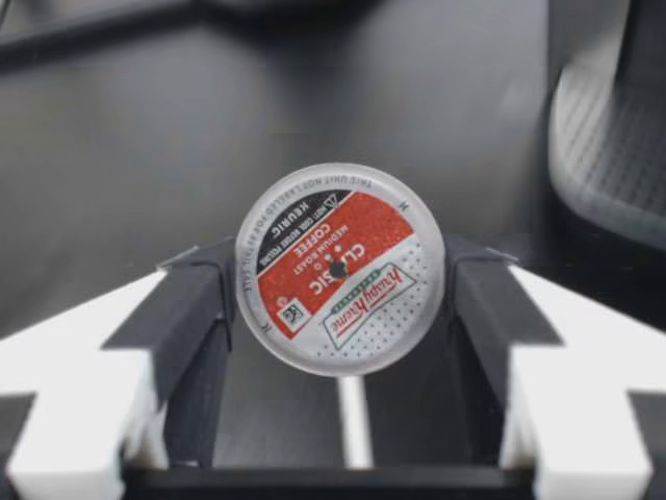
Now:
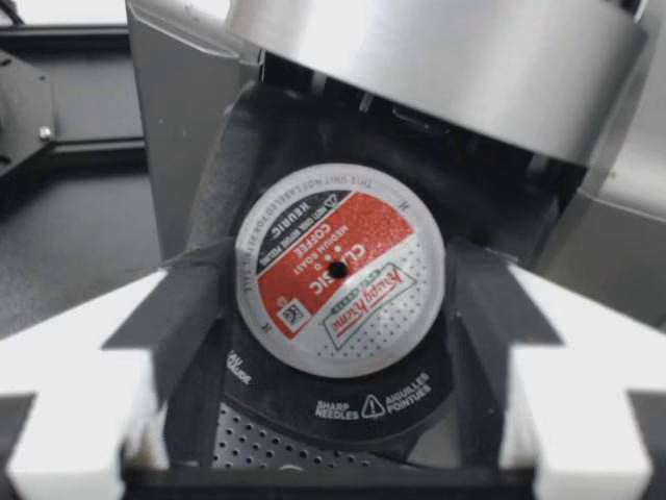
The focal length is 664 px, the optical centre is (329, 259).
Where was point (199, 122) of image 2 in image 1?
out of view
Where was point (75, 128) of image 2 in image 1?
out of view
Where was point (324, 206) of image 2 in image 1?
moved
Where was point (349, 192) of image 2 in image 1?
moved
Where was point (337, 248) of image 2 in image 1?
moved
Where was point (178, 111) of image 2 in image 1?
out of view
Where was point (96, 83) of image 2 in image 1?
out of view
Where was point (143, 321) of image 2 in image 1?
on the gripper
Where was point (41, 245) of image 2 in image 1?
[400, 32]
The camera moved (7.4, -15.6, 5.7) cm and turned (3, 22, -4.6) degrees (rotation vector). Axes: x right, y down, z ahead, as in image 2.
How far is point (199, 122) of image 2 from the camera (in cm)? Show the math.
Match in image 1: out of view, so can't triangulate
Estimated depth ≈ 26.1 cm
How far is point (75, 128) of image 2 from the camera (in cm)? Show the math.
Match in image 1: out of view, so can't triangulate
Estimated depth ≈ 57.4 cm
